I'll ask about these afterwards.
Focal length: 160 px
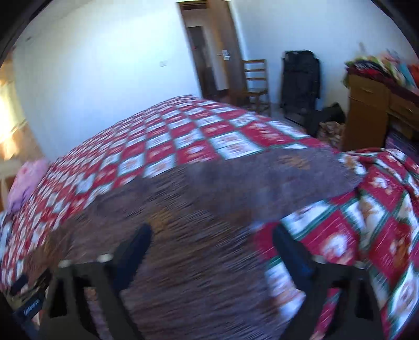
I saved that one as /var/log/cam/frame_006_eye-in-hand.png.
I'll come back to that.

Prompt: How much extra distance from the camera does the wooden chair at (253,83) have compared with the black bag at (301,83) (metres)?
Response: about 0.57 m

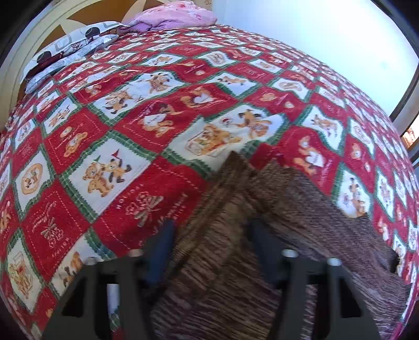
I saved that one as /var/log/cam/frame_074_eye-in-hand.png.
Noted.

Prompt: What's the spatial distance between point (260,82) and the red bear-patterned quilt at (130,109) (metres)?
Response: about 0.24 m

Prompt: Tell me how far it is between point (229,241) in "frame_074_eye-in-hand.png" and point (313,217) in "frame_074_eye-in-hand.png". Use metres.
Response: about 0.08 m

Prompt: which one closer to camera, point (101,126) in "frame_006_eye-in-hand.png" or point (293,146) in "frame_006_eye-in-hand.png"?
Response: point (293,146) in "frame_006_eye-in-hand.png"

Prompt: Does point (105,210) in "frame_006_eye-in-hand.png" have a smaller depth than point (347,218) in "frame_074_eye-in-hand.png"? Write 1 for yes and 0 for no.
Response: 0

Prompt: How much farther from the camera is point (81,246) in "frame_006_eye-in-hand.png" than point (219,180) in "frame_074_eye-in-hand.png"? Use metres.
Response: 0.09 m

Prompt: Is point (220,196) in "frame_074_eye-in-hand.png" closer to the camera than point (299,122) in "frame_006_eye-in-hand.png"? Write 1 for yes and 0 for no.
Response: 1

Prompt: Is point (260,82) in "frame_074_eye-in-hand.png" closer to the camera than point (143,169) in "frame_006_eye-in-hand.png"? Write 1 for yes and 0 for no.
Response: 1

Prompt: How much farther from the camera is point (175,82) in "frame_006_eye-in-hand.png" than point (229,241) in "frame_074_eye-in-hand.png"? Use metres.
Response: 1.84 m

